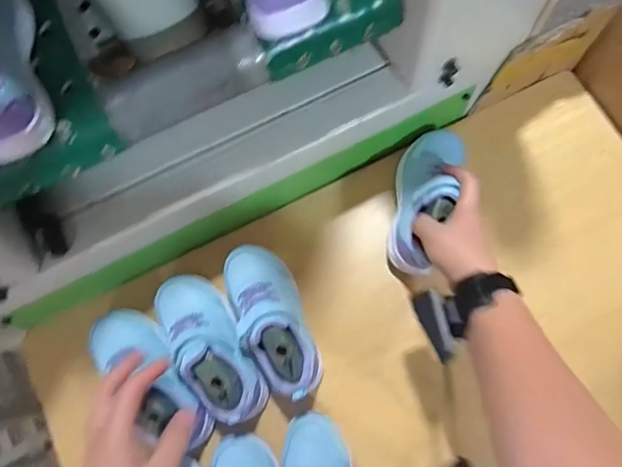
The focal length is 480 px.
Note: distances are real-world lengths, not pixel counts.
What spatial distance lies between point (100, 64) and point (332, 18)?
266mm

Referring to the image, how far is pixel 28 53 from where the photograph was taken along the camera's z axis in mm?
416

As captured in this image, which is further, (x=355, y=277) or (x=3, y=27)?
(x=355, y=277)

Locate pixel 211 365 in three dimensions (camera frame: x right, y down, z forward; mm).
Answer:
(-104, 138, 514)

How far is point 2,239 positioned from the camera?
46.0cm

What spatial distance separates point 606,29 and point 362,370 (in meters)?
0.54

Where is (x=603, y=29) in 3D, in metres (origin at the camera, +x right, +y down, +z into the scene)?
(0.373, -0.260, 0.582)

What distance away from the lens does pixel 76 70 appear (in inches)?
16.39

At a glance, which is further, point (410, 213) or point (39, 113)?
point (410, 213)

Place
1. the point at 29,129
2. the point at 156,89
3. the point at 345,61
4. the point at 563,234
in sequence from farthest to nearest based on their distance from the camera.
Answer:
the point at 563,234, the point at 345,61, the point at 156,89, the point at 29,129

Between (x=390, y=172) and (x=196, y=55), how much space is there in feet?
0.97

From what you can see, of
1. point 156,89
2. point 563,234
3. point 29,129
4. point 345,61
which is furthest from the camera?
point 563,234

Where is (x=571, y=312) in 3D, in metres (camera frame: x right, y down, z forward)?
(0.320, 0.097, 0.574)

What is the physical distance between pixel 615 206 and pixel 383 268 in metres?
0.31

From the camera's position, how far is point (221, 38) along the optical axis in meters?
0.43

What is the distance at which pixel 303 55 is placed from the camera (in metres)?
0.43

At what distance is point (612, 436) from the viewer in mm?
326

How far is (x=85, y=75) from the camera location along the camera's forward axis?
1.357ft

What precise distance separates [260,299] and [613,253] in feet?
1.44

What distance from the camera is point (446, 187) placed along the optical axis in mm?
524

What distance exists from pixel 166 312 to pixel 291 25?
0.35 m

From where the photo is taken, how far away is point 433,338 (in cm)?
47.1
